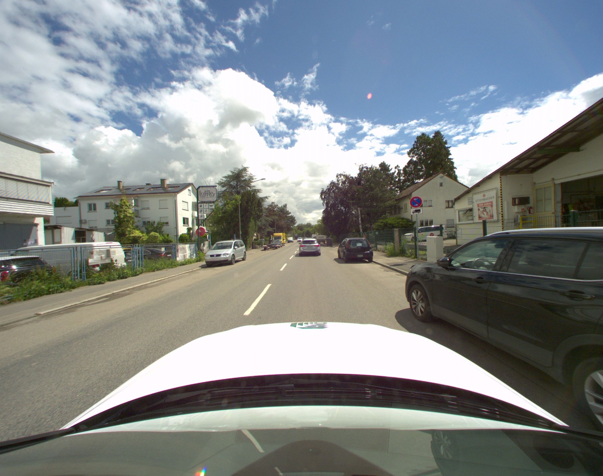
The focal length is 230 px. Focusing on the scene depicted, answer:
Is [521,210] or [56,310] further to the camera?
[521,210]

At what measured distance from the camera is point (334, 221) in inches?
1640

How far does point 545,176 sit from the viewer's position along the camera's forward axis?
14344mm

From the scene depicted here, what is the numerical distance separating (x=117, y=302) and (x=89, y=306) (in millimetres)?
578

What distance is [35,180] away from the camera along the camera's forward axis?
16100mm

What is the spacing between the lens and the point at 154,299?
621cm

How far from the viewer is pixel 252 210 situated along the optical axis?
3161 centimetres

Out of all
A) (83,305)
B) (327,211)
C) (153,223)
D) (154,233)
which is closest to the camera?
(83,305)

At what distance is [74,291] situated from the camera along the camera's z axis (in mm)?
7838

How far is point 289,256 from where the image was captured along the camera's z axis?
18.6 m

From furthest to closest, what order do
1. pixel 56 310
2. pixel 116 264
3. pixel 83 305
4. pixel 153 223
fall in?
pixel 153 223, pixel 116 264, pixel 83 305, pixel 56 310

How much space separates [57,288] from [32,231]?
15114 millimetres

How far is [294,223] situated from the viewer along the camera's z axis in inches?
2912

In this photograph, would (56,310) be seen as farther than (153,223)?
No

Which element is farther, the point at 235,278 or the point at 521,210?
the point at 521,210

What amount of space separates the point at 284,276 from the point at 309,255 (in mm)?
9726

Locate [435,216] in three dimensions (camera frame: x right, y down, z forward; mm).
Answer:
(18577, -2854, 32258)

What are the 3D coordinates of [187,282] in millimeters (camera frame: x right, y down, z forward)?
(-4473, 1726, 8541)

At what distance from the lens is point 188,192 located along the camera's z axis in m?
41.2

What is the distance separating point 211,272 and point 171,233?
100 ft

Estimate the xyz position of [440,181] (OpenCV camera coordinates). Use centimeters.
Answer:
(1926, -784, 3227)

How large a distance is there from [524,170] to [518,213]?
9.37ft

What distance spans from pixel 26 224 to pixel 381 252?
26.4 m
